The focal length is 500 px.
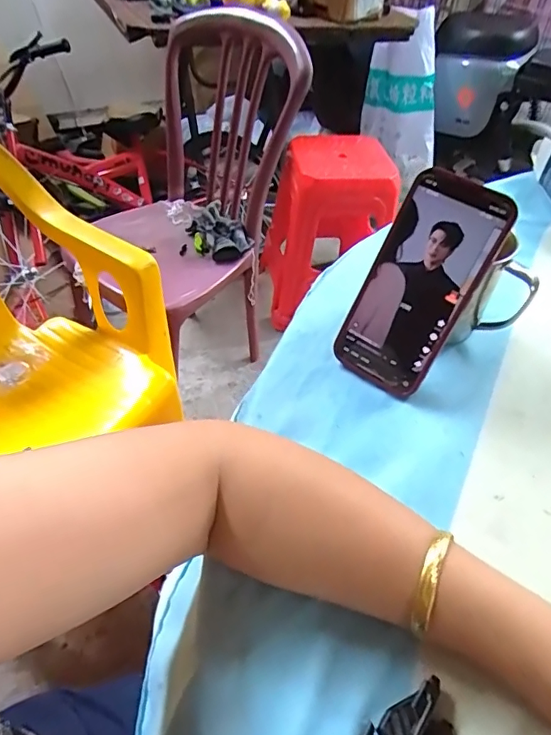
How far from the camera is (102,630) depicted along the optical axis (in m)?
1.010

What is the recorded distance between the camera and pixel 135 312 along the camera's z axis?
981mm

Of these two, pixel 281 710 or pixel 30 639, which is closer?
pixel 30 639

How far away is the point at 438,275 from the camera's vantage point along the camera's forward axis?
0.371m

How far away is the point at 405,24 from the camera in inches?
65.27

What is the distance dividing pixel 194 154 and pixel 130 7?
529mm

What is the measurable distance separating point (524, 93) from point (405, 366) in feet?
7.007

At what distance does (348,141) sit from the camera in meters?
1.572

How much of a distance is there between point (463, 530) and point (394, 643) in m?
0.088

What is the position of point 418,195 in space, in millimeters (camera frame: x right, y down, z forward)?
(106, -127, 370)

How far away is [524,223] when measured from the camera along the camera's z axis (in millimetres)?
585

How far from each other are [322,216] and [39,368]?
960mm

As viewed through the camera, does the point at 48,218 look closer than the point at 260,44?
Yes

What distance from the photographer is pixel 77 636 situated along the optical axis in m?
1.008

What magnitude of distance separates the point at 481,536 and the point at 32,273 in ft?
4.935

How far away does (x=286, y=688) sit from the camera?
0.257 metres

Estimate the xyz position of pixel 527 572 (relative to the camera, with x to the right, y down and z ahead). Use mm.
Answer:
(154, 126, 306)

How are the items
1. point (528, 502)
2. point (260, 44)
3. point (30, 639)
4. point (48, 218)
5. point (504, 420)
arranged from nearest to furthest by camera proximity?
1. point (30, 639)
2. point (528, 502)
3. point (504, 420)
4. point (48, 218)
5. point (260, 44)

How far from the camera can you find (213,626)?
0.930 ft

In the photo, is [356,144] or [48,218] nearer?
[48,218]

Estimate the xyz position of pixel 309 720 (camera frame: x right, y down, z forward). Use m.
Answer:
(0.017, 0.175, 0.249)

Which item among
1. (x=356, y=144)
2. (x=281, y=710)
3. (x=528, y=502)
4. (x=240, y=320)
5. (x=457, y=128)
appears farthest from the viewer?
(x=457, y=128)

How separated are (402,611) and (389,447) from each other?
12.6 centimetres
